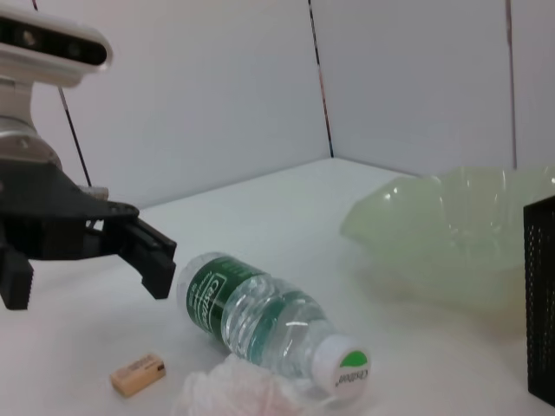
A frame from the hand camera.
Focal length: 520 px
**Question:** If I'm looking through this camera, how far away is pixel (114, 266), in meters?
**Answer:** 0.60 meters or so.

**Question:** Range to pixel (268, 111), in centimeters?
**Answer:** It's roughly 87 centimeters from the lens.

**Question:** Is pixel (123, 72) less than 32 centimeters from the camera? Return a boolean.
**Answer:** False

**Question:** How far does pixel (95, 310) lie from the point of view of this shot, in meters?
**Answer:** Approximately 0.50 meters.

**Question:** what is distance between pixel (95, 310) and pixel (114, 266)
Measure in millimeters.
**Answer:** They're about 106 millimeters apart.

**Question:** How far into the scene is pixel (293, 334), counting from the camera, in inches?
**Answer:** 13 inches from the camera.

